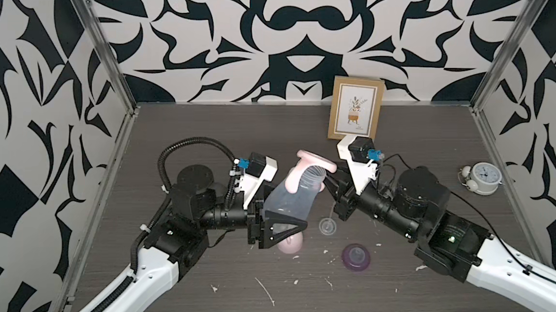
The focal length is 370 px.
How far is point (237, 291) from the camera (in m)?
0.854
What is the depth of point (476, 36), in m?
1.076
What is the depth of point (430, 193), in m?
0.496
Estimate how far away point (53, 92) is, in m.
0.877
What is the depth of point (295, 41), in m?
1.094
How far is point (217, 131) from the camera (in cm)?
119.4
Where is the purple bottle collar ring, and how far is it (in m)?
(355, 256), 0.876 m
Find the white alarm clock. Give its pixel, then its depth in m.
(484, 177), 1.001 m
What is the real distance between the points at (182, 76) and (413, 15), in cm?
71.8
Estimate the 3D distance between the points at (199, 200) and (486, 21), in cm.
94.6
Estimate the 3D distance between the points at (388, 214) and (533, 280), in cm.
19.8
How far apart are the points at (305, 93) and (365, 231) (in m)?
0.520
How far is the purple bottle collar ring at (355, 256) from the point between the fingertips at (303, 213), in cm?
29.3
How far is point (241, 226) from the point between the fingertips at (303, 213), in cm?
11.4
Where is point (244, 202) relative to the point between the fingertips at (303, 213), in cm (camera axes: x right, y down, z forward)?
-10.2, -2.7, -4.3
